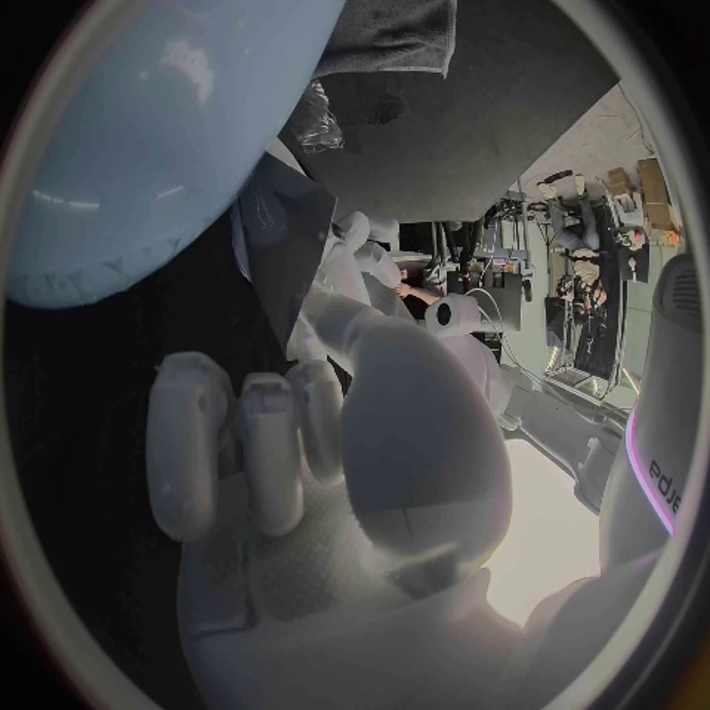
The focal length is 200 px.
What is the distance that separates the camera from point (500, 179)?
0.28 metres

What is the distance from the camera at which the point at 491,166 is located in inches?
9.88

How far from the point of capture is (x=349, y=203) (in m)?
0.45

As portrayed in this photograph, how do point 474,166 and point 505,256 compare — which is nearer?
point 474,166

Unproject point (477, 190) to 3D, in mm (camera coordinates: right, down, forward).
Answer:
(291, -302, 341)

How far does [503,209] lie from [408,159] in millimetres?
1354

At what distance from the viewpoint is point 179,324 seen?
49.3 centimetres

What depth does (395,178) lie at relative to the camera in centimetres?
34.4

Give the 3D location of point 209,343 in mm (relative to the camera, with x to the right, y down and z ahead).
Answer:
(-509, -31, 616)

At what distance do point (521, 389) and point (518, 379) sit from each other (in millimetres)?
19

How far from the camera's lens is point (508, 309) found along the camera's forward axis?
111.2 cm

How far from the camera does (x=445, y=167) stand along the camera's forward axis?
0.956ft

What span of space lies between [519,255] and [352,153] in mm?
1301

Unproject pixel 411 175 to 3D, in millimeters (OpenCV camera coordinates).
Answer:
(126, -291, 330)

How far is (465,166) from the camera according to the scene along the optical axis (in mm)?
274

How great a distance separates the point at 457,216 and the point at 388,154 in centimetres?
34.3

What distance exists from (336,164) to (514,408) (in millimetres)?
520

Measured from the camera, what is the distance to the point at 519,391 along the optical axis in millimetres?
320

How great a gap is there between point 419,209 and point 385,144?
10.54 inches

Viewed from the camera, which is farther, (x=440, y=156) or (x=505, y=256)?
(x=505, y=256)
